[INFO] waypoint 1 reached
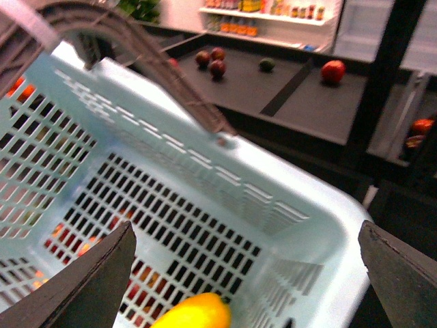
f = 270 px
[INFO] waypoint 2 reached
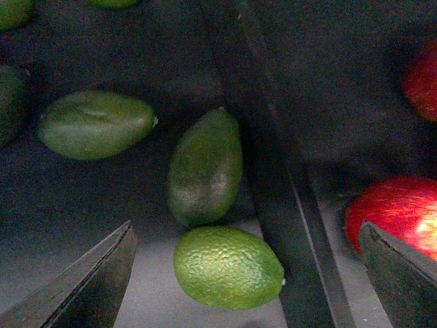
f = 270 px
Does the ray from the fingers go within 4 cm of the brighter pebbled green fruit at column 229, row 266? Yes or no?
No
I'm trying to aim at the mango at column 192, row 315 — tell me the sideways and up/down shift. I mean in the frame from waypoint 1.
Left by 3.8 cm, down by 22.2 cm
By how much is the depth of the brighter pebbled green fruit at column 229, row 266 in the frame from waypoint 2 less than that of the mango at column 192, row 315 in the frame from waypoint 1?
12.1 cm
